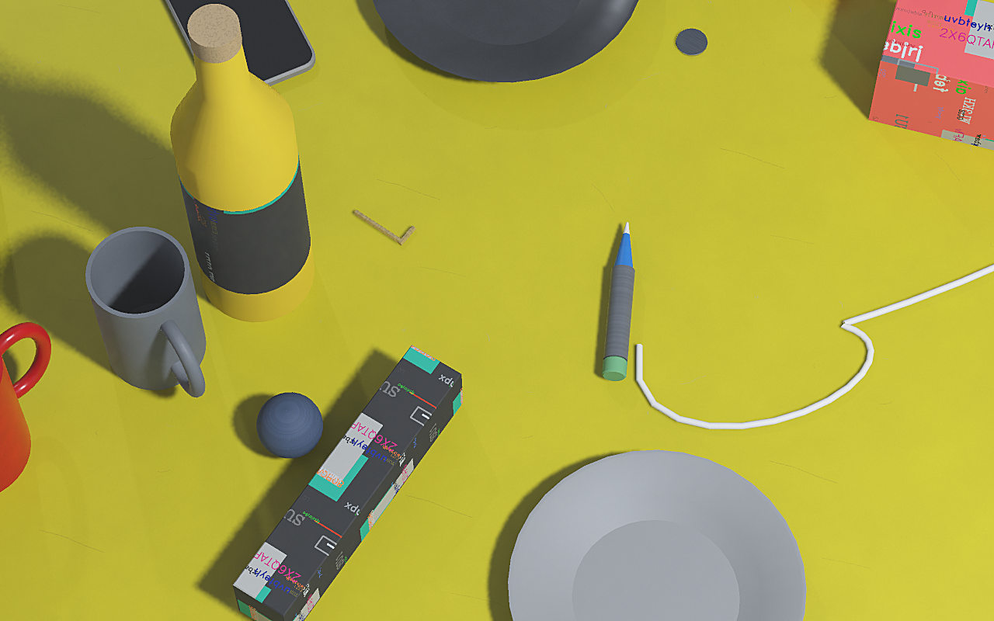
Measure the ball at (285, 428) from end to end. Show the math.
Real span: about 4.2 cm
Endpoints: (266, 448), (312, 402)
Span in the image = sqrt((312 - 266)^2 + (448 - 402)^2) = 65 px
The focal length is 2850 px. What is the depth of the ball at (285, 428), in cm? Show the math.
Distance from the camera = focal length * real span / span in the image = 2850 * 4.2 / 65 = 184.2 cm
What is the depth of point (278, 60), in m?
1.978
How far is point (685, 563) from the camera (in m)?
1.807
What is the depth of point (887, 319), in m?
1.890
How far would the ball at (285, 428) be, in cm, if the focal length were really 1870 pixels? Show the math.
Distance from the camera = focal length * real span / span in the image = 1870 * 4.2 / 65 = 120.8 cm
